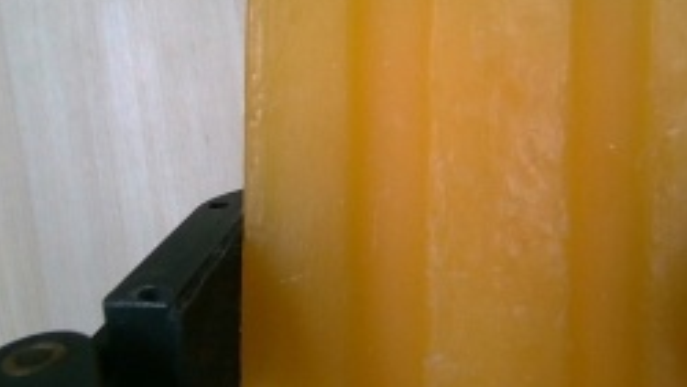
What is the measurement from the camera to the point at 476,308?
0.249 feet

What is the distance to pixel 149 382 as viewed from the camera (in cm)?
7.1

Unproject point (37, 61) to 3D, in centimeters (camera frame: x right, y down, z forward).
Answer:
(-10.8, -4.7, 22.7)

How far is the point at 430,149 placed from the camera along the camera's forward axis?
7.7 cm

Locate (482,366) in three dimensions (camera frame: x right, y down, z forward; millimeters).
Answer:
(18, 22, 76)

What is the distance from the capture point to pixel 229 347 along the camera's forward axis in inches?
3.22

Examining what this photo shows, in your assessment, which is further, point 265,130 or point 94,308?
point 94,308

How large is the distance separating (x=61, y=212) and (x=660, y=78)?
0.208 m

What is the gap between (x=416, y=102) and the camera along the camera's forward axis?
77 mm

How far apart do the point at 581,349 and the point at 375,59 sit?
47 millimetres

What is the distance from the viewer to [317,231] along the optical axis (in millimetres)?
79

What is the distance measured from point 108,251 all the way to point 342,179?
16.8cm

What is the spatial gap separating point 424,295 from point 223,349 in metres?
0.027

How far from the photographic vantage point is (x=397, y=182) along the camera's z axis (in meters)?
0.078

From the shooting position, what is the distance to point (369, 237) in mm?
79

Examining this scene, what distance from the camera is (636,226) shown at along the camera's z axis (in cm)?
7.3

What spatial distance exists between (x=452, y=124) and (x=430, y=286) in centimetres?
2.1

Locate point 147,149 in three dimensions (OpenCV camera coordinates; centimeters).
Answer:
(-6.9, -1.6, 22.4)

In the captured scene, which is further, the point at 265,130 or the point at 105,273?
the point at 105,273

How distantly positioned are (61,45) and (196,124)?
0.056 meters
